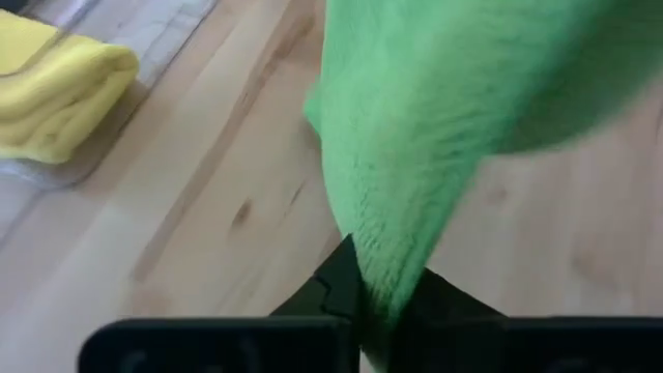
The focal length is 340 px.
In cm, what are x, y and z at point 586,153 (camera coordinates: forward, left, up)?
(25.1, -19.1, 2.7)

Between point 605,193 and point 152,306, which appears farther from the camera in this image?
point 605,193

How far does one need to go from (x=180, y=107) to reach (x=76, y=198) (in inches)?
3.84

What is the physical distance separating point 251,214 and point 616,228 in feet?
0.831

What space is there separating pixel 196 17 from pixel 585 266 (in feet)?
1.187

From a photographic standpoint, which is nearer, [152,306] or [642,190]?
[152,306]

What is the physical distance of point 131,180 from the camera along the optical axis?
239 millimetres

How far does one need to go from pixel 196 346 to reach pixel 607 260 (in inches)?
10.76

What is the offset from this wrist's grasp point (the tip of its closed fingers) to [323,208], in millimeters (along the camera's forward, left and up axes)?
(123, 17, 6)

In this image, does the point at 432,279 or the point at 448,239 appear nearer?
the point at 432,279

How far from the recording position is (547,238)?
22.7 centimetres

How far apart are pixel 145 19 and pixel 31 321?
0.819 ft

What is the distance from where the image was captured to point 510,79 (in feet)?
0.242

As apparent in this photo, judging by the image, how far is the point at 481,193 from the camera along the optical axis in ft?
0.781

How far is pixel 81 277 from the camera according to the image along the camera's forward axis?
0.214 m

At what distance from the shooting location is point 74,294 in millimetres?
210

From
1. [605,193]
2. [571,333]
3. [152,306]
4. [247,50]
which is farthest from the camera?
[247,50]

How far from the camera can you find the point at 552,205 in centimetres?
23.5

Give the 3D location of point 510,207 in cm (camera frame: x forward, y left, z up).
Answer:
(23.4, -12.3, -1.3)

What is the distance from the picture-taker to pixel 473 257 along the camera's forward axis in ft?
0.727

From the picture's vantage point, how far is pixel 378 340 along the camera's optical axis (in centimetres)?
8.0

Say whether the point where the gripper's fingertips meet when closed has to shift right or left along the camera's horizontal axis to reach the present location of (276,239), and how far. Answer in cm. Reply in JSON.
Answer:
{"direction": "left", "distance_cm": 4.9}

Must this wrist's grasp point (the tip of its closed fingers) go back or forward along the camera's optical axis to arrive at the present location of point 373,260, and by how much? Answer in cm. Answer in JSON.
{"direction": "back", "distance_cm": 2.1}

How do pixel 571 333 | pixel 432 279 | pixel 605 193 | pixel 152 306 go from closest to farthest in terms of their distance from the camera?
1. pixel 571 333
2. pixel 432 279
3. pixel 152 306
4. pixel 605 193

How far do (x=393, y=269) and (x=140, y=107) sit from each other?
26.1 cm

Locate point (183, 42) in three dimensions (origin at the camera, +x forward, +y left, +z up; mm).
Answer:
(284, 129, 125)

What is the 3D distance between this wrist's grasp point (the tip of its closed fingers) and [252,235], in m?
0.133
